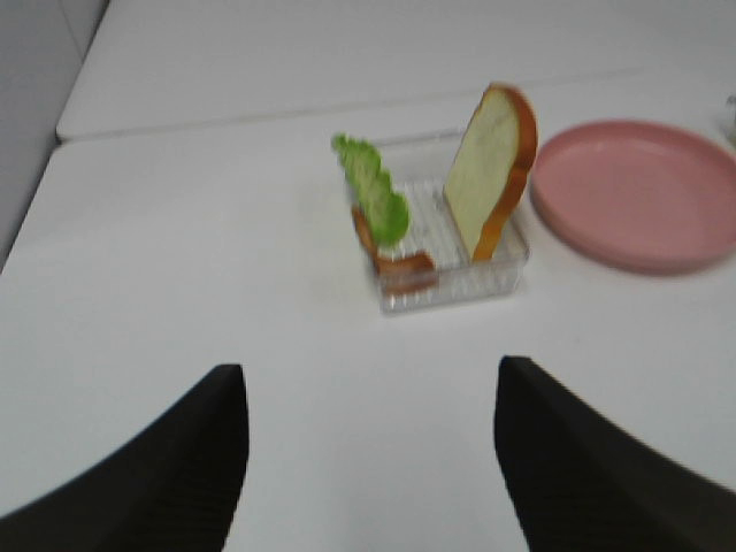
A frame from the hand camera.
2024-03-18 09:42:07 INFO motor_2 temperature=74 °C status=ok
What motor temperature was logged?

74 °C

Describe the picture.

A robot gripper's two dark fingers point over a white table holding a clear tray with a bread slice, a green leafy piece and something brown, next to a pink plate.

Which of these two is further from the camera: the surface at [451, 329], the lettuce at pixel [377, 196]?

The farther one is the lettuce at pixel [377, 196].

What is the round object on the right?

A pink plate

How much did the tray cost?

Can't tell from the photo

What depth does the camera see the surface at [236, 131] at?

It's about 70.6 cm away.

